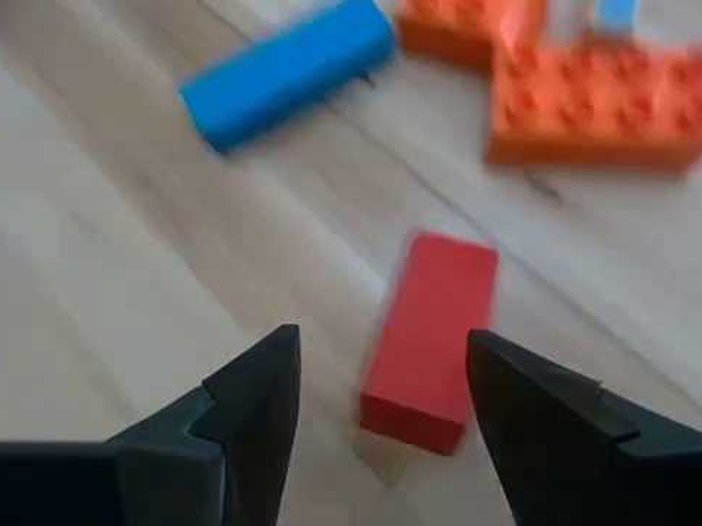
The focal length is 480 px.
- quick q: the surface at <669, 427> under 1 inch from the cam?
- No
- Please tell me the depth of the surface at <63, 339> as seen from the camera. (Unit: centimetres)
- Approx. 16.8 centimetres
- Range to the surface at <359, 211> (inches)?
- Approx. 6.6 inches
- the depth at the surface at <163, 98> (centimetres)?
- Approx. 19.3 centimetres
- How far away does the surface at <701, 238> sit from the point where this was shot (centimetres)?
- Approx. 15.0 centimetres
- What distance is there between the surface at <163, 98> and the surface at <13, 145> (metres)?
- Approx. 0.068 metres
